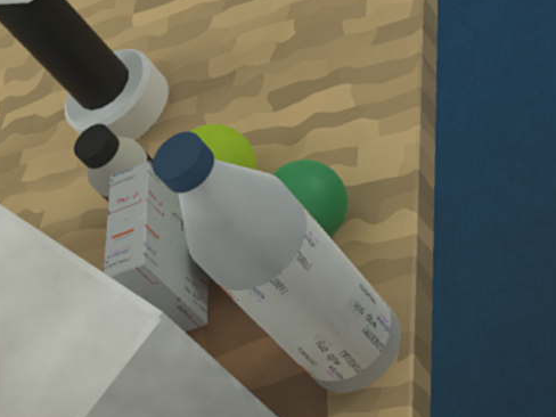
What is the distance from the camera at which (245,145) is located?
919 millimetres

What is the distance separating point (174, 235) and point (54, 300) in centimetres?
24.0

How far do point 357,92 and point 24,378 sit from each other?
39.7cm

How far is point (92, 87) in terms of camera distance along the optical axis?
39.76 inches

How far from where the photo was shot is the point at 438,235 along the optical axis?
1732 millimetres

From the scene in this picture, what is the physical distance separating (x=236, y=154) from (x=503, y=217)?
33.52 inches

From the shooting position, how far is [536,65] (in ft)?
5.95

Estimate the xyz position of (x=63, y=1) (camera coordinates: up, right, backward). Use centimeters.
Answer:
(15.5, -16.1, -97.3)

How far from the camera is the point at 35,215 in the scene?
3.443 feet

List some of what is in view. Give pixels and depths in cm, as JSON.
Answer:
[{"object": "box", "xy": [153, 247], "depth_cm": 85.3}, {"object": "bottle", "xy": [279, 266], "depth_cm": 70.7}]

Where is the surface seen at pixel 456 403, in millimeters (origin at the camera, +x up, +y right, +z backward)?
(-232, 212, -1575)

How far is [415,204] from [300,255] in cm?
16.8

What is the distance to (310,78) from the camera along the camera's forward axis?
0.98m

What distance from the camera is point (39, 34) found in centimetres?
96.5

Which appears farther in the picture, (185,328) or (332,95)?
(332,95)

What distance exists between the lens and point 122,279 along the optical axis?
2.776 feet
